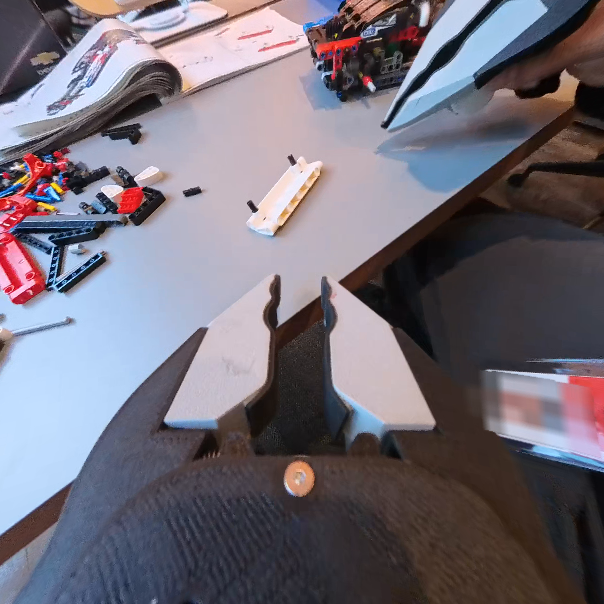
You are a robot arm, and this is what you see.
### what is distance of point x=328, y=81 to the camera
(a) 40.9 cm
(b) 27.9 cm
b

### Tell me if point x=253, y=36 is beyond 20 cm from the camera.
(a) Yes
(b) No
a

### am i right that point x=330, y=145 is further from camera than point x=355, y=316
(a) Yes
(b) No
a

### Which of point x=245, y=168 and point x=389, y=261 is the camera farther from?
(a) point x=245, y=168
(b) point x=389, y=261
a

